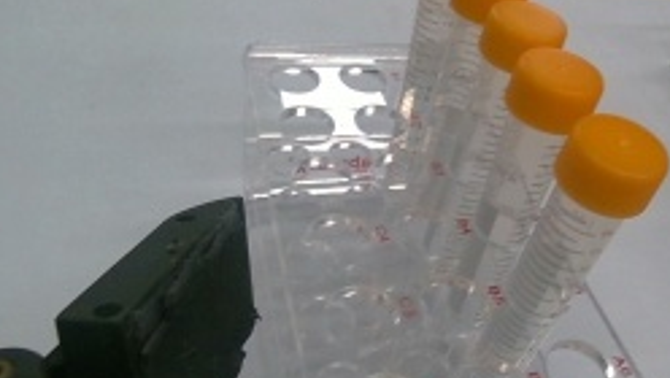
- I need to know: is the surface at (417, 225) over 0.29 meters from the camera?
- No.
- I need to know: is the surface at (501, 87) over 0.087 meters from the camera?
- Yes.
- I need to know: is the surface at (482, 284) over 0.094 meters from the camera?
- Yes.
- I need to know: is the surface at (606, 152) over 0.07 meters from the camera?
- Yes.
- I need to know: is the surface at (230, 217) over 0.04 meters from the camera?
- Yes.
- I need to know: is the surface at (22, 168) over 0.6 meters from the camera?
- No.
